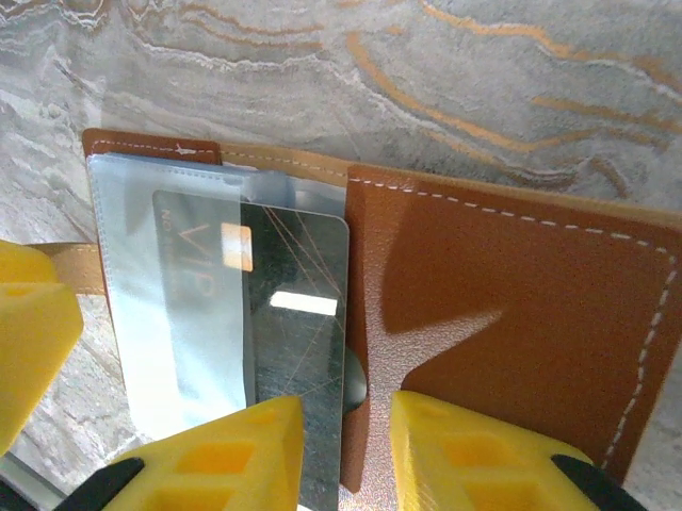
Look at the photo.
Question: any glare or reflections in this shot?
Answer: Yes, bright glare on the shiny surfaces.

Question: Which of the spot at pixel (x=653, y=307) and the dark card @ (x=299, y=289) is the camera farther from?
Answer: The dark card @ (x=299, y=289)

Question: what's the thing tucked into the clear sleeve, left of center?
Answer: It's a dark, shiny card with a gold chip and VIP printed on it.

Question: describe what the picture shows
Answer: A brown leather wallet lies open on a grey marbled surface with a dark VIP card partly in a clear plastic sleeve, and yellow gripper fingers reach in from the bottom and left.

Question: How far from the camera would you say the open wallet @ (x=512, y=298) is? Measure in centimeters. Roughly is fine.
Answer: 7cm

